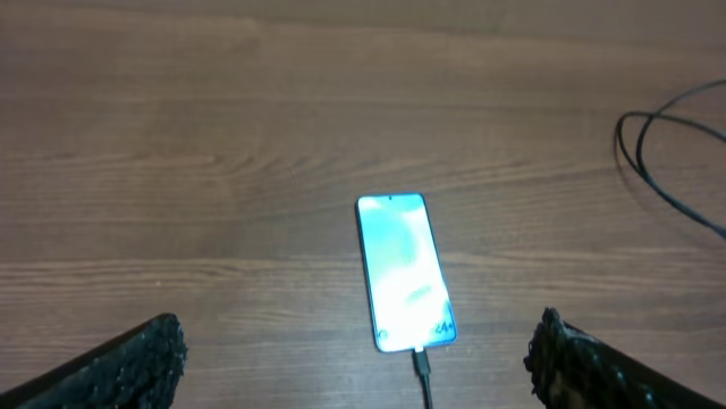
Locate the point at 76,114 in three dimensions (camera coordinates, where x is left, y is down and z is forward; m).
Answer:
(0.327, -0.103, 0.415)

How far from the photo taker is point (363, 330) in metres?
0.336

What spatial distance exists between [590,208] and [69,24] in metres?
0.706

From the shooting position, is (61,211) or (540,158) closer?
(61,211)

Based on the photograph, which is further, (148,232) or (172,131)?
(172,131)

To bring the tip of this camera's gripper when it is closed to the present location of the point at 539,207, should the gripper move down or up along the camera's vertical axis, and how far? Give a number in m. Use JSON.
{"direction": "up", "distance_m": 0.031}

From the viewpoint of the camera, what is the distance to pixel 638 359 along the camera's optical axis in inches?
13.88

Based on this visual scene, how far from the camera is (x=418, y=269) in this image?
36.1cm

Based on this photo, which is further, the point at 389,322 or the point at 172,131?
the point at 172,131

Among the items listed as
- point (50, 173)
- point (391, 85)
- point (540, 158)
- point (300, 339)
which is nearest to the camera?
point (300, 339)

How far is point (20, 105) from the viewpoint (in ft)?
1.353

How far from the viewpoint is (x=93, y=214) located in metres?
0.360

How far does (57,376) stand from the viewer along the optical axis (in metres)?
0.063

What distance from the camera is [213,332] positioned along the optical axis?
320 mm

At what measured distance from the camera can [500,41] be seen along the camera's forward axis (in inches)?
22.82

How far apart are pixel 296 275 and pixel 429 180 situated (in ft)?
0.608

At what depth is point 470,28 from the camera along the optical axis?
578 mm

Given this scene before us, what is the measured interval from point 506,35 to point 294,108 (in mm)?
374

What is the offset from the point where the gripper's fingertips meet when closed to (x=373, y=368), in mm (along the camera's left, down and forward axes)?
(-9, 109, 226)

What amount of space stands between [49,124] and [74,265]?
0.181 metres

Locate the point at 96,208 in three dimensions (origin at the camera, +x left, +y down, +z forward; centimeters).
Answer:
(26.5, 0.3, 36.3)

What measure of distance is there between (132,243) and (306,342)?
192mm

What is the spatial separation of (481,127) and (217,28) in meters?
0.390

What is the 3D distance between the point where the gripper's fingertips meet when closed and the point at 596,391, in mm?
53

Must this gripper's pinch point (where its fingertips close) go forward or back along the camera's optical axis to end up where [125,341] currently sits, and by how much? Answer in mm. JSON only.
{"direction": "back", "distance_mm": 19}

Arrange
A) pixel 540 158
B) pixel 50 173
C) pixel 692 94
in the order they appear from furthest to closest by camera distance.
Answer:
pixel 692 94, pixel 540 158, pixel 50 173

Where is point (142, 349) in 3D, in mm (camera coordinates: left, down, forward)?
(48, 31, 79)
